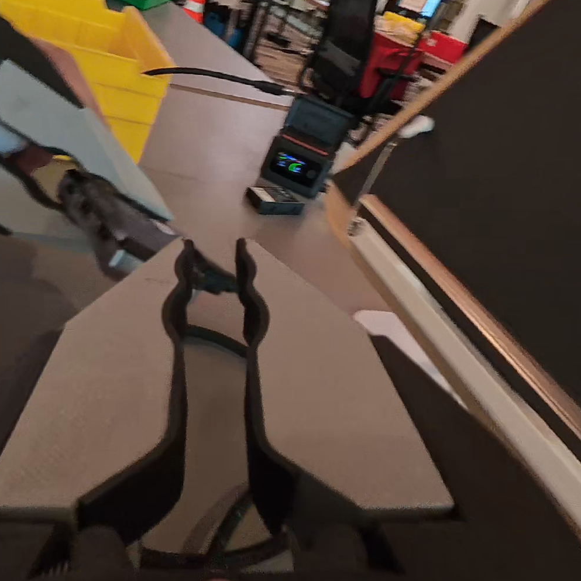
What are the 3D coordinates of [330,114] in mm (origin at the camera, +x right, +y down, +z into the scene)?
(39, -205, 559)

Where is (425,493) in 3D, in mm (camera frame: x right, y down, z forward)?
(18, 28, 70)

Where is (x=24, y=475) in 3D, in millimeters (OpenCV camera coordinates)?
(-38, 26, 62)

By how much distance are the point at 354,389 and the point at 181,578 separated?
0.04 meters

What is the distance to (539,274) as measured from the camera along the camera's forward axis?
0.25 m

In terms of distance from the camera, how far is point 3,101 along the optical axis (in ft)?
0.64

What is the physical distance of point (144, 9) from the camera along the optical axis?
1.02 m

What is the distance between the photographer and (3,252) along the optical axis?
0.930 feet

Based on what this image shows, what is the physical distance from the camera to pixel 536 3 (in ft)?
1.08

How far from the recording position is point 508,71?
0.32 m

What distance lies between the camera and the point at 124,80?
0.37 metres

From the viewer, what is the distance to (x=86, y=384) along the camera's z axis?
78 mm

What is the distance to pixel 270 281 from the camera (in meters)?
0.11
